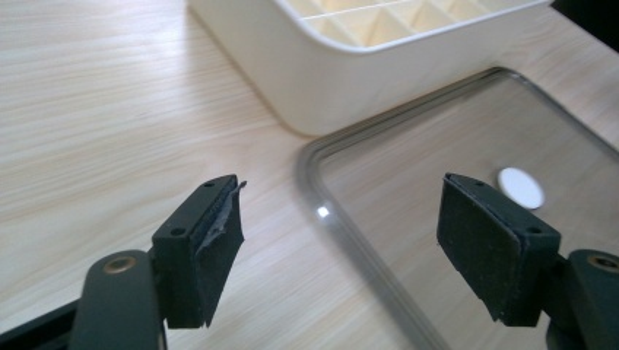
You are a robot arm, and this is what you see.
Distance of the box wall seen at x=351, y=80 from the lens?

Approx. 172mm.

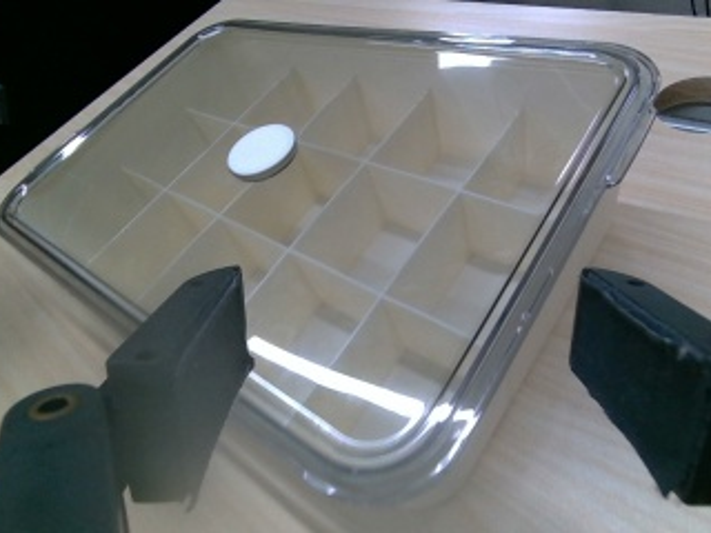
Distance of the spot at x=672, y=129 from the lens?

Approx. 263mm.

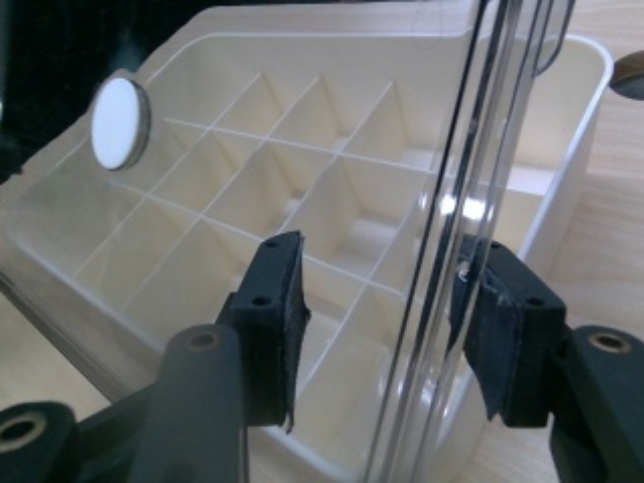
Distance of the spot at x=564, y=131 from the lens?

Approx. 214mm.

